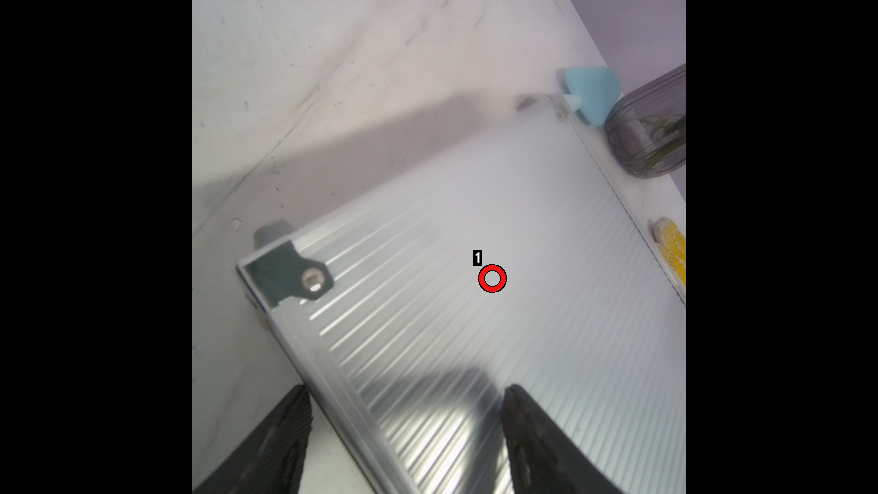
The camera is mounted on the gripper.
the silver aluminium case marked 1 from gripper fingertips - 5.3 centimetres
